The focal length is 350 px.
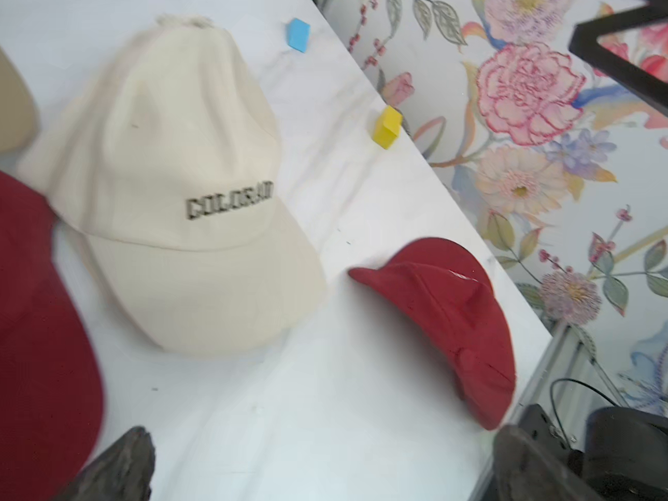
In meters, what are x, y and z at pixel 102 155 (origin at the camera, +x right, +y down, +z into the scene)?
(-0.147, -0.056, 0.217)

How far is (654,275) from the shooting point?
506 millimetres

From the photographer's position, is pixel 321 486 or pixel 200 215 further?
pixel 321 486

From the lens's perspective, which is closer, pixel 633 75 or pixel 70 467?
pixel 70 467

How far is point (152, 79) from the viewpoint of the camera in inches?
9.05

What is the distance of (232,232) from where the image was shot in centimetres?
26.7

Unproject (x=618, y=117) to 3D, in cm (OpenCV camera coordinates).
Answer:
(38.5, -16.8, 48.2)

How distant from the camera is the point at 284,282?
292 millimetres

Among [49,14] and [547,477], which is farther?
[49,14]

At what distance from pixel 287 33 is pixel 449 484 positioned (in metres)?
0.589

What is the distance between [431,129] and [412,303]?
1.471 ft

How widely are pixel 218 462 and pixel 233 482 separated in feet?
0.053

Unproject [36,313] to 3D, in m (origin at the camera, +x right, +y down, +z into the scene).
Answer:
(-0.182, 0.036, 0.208)

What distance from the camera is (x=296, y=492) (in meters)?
0.260

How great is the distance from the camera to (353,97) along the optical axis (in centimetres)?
57.1

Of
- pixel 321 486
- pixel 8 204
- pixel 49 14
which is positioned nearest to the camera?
pixel 8 204

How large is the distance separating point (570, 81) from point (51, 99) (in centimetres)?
62.6

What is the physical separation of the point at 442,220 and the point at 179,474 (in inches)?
17.68

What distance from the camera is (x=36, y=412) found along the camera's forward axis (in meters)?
0.188

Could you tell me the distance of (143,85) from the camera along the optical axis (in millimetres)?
228

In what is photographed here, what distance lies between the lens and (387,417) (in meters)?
0.330

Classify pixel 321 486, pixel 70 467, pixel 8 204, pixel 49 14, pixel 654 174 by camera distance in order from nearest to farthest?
1. pixel 70 467
2. pixel 8 204
3. pixel 321 486
4. pixel 49 14
5. pixel 654 174

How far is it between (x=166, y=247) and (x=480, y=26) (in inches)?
22.65
